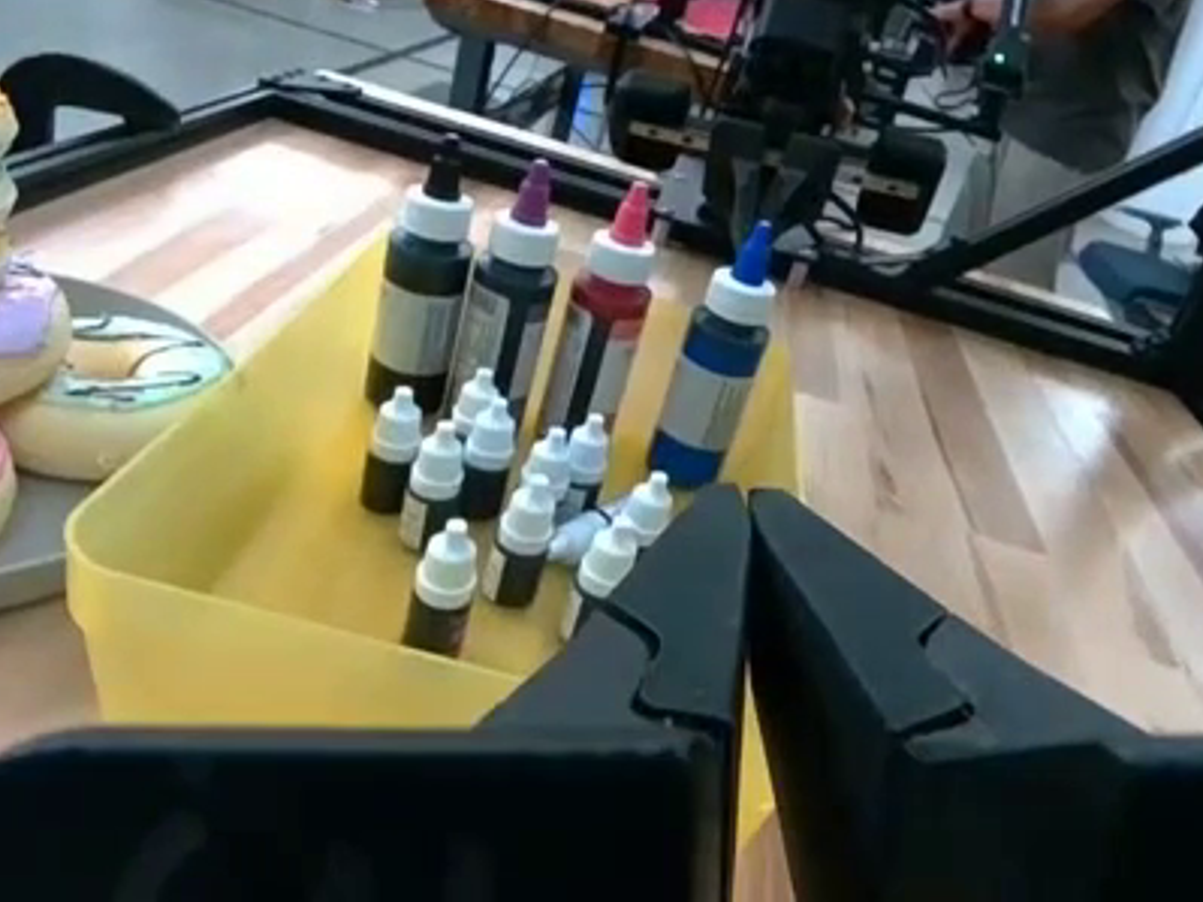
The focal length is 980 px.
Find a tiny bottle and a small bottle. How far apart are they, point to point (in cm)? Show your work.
Tiny bottle: at (399, 417), depth ~ 33.3 cm
Small bottle: at (444, 484), depth ~ 32.2 cm
Difference across the image ~ 2.8 cm
Depth difference = 33.3 - 32.2 = 1.1 cm
Distance = sqrt(difference across the image**2 + depth difference**2) = sqrt(2.8**2 + 1.1**2) = 3.0 cm
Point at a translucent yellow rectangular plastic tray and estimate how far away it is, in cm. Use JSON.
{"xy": [236, 574], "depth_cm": 29.0}
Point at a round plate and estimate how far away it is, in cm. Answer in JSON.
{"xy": [16, 574], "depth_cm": 25.3}
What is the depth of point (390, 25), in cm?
390.9
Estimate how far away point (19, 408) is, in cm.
30.1
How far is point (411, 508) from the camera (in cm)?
32.5
